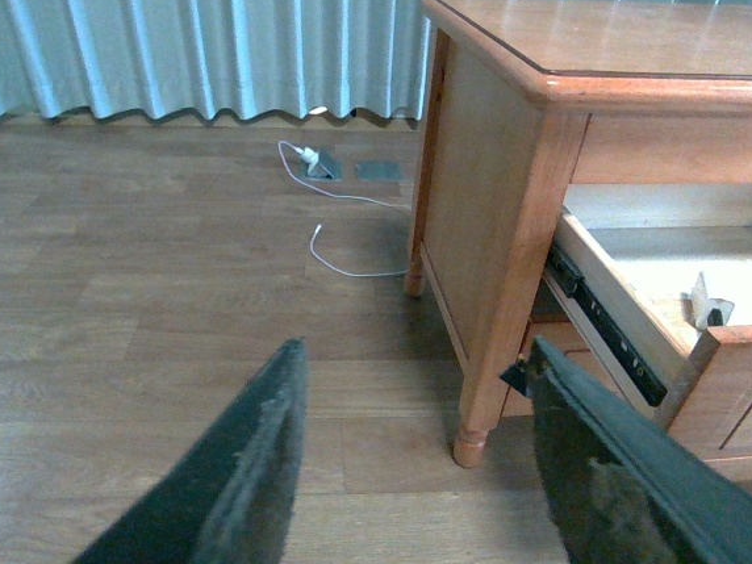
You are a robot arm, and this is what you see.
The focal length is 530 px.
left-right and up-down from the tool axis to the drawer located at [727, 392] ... 20.9 centimeters right / 15.7 centimeters down
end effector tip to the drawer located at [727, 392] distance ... 30.0 centimeters
